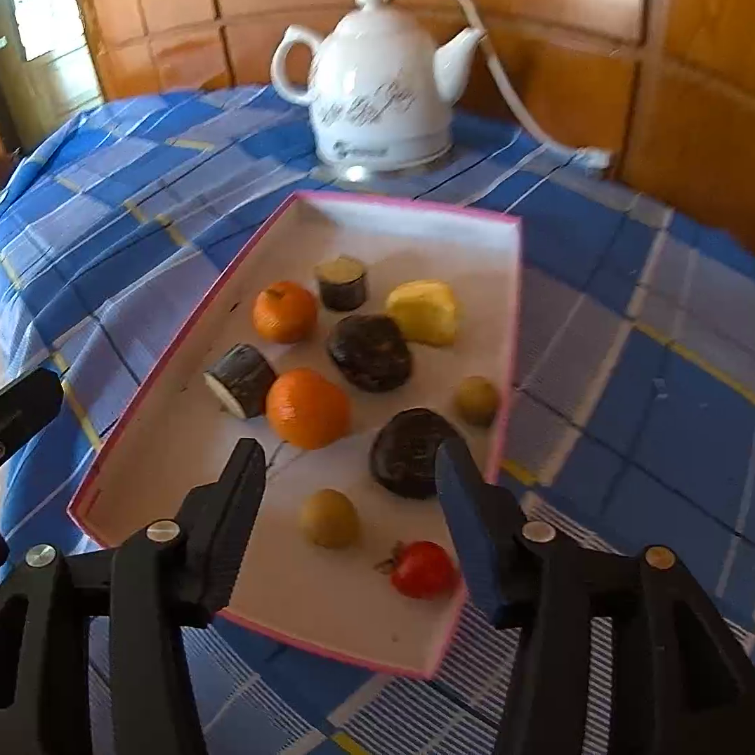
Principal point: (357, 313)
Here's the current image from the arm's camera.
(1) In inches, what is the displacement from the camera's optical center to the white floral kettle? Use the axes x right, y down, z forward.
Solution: (1.1, -8.8, 14.1)
